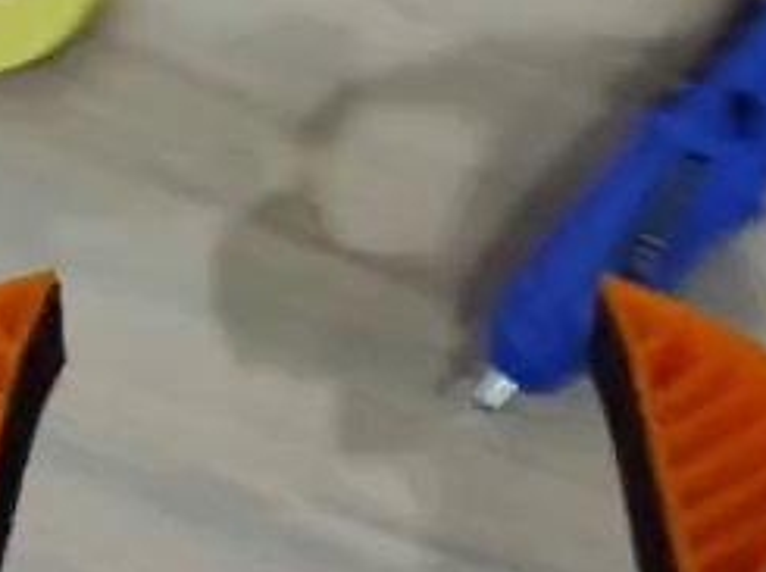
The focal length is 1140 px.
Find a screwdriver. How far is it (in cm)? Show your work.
Position in the image: (717, 123)
Opposite edges: (650, 103), (764, 206)
Apparent size = √((764 - 650)² + (206 - 103)²) = 154 px
Physical size ≈ 5.0 cm
Depth = focal length × physical size / apparent size = 1140 × 5.0 / 154 = 37.0 cm
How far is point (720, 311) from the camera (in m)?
0.41
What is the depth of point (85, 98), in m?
0.43
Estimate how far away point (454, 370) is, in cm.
43.3
